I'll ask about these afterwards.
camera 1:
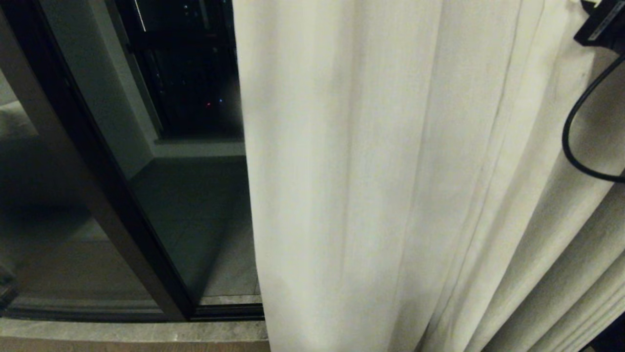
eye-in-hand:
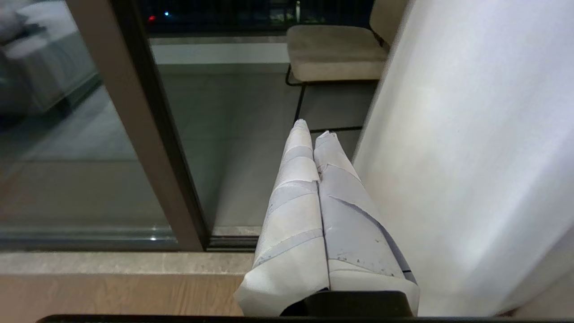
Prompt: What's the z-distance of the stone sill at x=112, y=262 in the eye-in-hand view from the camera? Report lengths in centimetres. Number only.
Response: 105.3

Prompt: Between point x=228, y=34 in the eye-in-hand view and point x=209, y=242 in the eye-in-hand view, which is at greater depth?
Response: point x=228, y=34 in the eye-in-hand view

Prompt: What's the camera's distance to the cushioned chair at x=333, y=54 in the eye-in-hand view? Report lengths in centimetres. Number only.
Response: 150.7

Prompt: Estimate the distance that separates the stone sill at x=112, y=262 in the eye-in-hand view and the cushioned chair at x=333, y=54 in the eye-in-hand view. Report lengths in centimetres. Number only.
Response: 136.6

